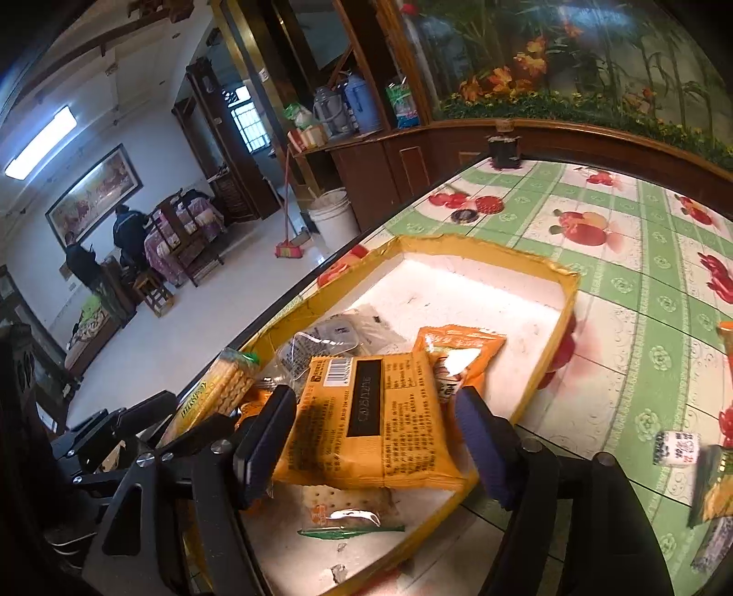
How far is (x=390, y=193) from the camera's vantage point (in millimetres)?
1412

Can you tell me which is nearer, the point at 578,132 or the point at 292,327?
the point at 292,327

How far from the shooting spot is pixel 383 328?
0.236 m

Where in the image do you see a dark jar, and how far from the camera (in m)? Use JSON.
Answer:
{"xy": [504, 148], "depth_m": 0.401}

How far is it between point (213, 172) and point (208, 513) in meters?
4.906

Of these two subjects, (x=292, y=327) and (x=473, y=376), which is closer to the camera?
(x=473, y=376)

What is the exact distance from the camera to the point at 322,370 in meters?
0.158

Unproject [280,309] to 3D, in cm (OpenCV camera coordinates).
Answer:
(-10.1, -0.7, 29.2)

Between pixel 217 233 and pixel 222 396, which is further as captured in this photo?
pixel 217 233

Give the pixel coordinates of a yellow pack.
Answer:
(715,495)

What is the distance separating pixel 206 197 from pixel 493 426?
4633 mm

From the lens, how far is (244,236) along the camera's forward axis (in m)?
3.143

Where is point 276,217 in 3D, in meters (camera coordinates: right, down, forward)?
(-1.227, -1.245, 3.249)

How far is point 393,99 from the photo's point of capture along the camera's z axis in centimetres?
111.3

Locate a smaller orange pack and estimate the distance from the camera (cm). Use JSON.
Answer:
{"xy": [458, 353], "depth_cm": 18.0}

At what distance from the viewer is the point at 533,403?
0.151 metres

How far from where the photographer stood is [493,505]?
0.388ft

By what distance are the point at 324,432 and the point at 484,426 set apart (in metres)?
0.068

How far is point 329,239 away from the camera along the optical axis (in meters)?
1.920

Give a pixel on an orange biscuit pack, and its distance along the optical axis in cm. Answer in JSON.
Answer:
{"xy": [371, 413], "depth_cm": 12.4}

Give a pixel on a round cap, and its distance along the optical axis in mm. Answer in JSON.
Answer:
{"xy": [463, 215], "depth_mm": 335}

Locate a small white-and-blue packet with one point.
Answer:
(678,447)

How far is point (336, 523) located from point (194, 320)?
2.453m
